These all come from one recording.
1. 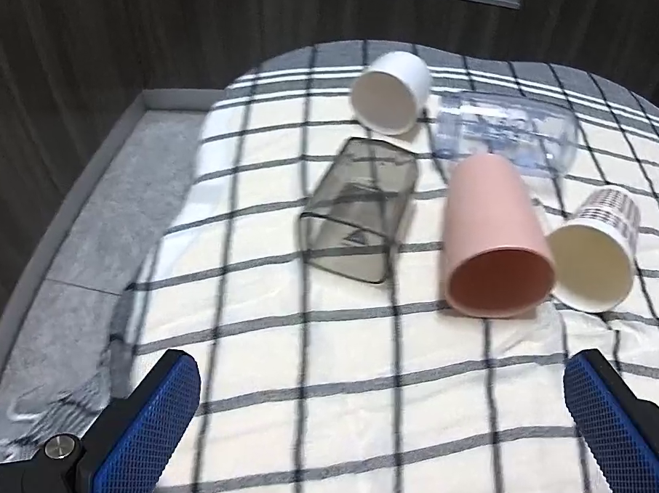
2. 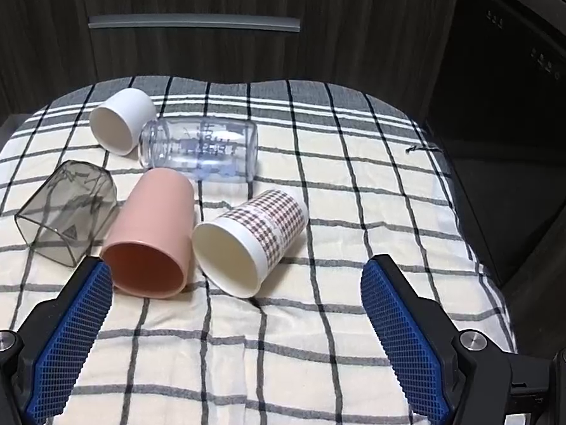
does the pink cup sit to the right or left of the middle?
Left
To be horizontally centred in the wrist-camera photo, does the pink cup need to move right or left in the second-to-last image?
Left
